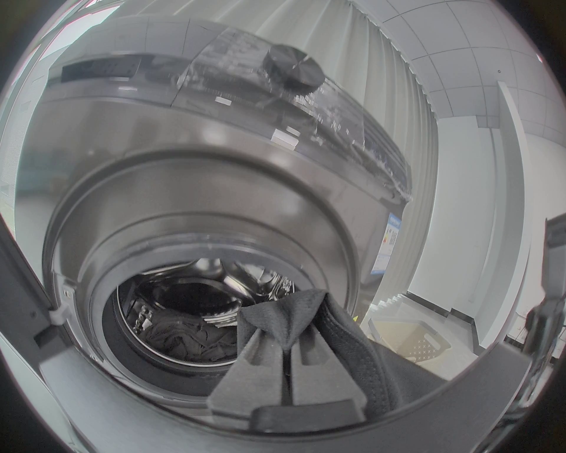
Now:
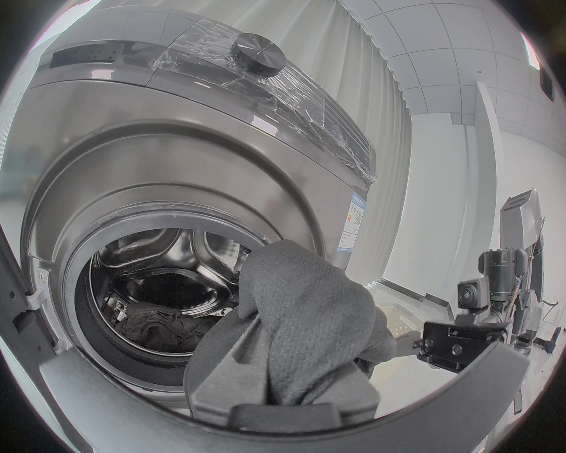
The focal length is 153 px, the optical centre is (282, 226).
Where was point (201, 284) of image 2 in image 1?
[226, 294]
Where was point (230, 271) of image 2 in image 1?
[256, 282]
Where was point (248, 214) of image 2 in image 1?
[285, 243]
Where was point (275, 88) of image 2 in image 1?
[315, 107]
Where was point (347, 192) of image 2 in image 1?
[384, 213]
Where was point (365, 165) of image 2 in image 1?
[403, 184]
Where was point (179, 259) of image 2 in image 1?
[206, 269]
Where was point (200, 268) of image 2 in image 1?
[226, 279]
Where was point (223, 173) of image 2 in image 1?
[261, 202]
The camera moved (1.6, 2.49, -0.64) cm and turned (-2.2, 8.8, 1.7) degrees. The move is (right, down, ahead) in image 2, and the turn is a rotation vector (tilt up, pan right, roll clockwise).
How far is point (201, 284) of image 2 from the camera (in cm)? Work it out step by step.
In image 1: (226, 294)
Lens distortion: too large to triangulate
Estimated depth ≈ 44.0 cm
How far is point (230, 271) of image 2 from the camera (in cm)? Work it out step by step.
In image 1: (256, 282)
Lens distortion: small
With the camera's turn undone = (256, 282) rotated by (2.2, -8.8, -1.7) degrees = (233, 279)
Disparity in y = 279 - 271 = 8 px, too small to triangulate
Estimated depth ≈ 49.2 cm
